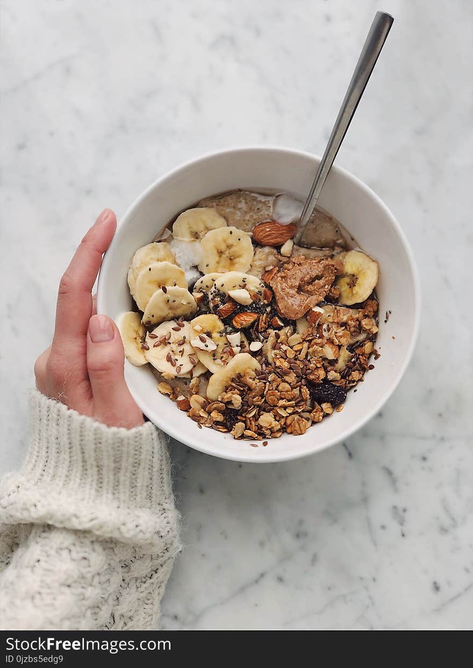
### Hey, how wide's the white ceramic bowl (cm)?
16.9 cm, roughly.

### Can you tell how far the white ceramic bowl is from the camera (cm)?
It's about 49.7 cm away.

